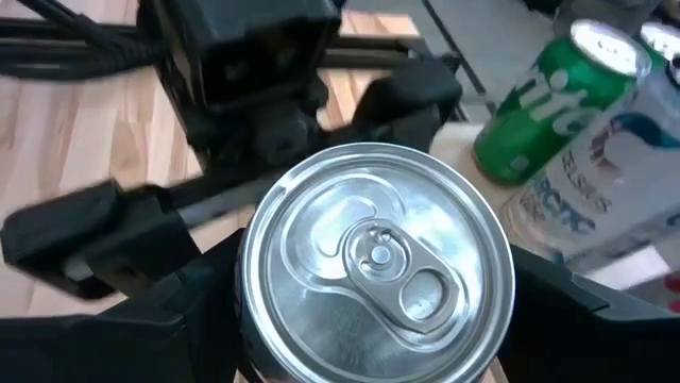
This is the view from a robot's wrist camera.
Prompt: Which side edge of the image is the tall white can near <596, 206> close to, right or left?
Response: Right.

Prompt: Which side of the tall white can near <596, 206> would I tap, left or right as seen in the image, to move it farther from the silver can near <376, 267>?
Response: Left.

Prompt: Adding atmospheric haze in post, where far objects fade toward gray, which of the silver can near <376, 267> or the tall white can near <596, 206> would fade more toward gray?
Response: The tall white can.

